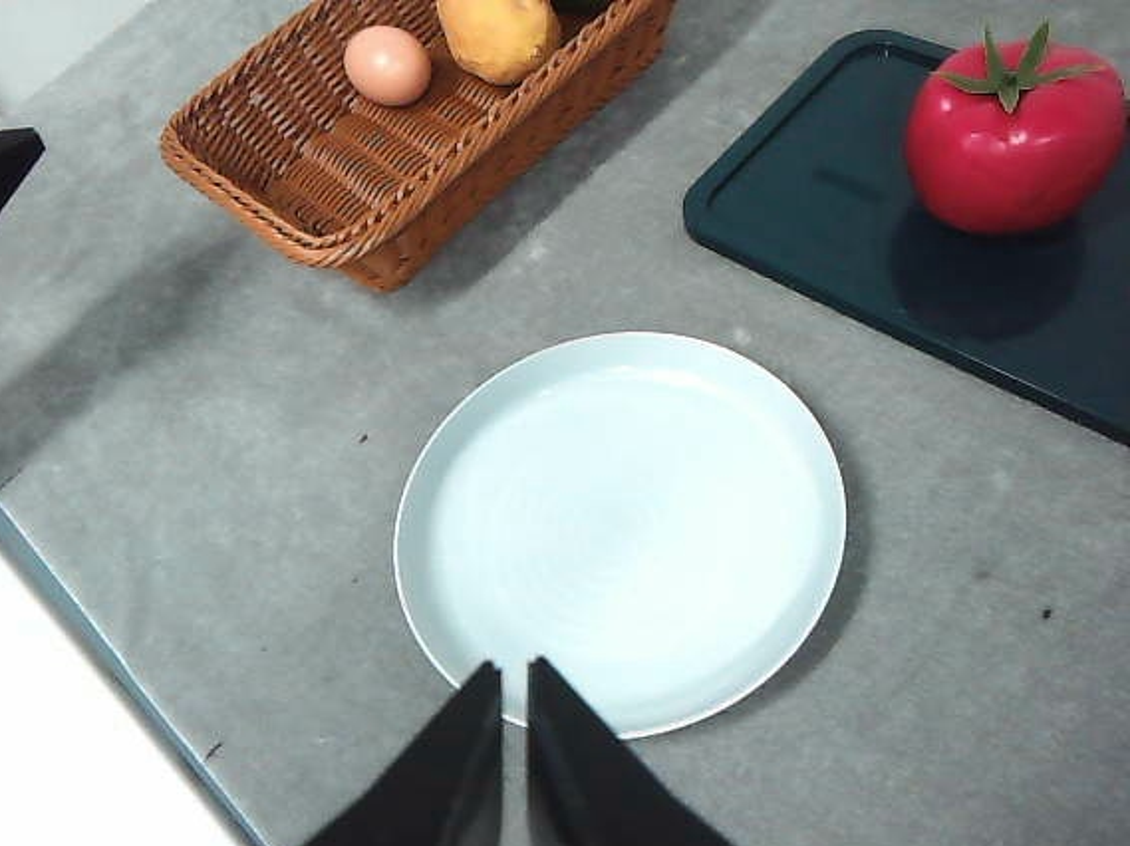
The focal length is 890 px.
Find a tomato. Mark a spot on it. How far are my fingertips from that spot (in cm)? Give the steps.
Where the fingertips would meet: pixel (517, 689), depth: about 12.3 cm
Tomato: pixel (1013, 138), depth: about 35.1 cm
Forward = object depth - fingertip depth = 35.1 - 12.3 = 22.8 cm
Right of the fingertips: about 19.6 cm
Down from the fingertips: about -16.1 cm
Distance = sqrt(forward^2 + right^2 + down^2) = sqrt(22.8^2 + 19.6^2 + (-16.1)^2) = 34.1 cm
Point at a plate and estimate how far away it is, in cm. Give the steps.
Position in the image: (624, 527)
Opposite edges: (399, 502), (840, 562)
Apparent span = sqrt((840 - 399)^2 + (562 - 502)^2) = 445 px
Real span: about 18.5 cm
Distance from the camera = focal length * real span / apparent span = 890 * 18.5 / 445 = 37.0 cm
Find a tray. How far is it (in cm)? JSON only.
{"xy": [833, 197], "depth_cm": 43.6}
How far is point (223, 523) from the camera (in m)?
0.45
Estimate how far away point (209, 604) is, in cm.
42.2
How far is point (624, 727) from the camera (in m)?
0.33
